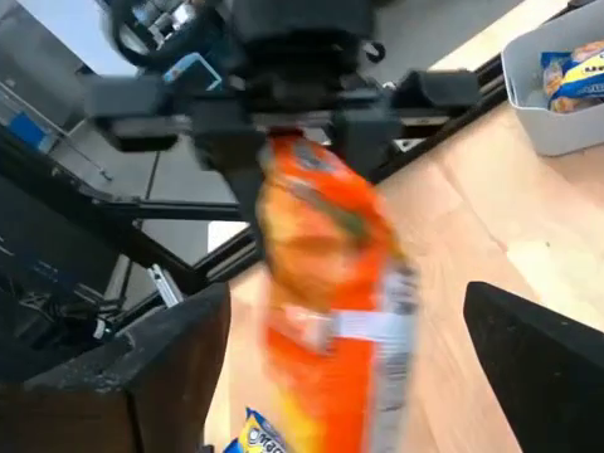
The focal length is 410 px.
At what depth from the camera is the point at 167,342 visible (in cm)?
7.0

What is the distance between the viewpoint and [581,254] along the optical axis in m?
0.37

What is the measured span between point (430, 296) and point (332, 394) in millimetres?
356

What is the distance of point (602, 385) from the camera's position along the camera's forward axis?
0.06m

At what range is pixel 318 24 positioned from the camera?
0.15 m

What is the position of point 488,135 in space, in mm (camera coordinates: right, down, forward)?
(240, -117, 519)

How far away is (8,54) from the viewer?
397.3cm

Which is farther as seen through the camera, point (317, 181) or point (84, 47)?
point (84, 47)

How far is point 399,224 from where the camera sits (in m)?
0.52

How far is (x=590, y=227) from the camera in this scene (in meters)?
0.38

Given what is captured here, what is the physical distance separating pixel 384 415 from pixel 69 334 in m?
0.73

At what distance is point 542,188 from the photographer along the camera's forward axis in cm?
42.9

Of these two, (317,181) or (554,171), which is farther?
(554,171)

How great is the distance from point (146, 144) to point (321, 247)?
0.14 meters

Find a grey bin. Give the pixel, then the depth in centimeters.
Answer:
(589, 106), 38.3 centimeters

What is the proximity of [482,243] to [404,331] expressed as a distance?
369mm

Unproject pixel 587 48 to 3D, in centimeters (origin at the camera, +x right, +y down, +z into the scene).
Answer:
(29.3, -18.3, 41.1)
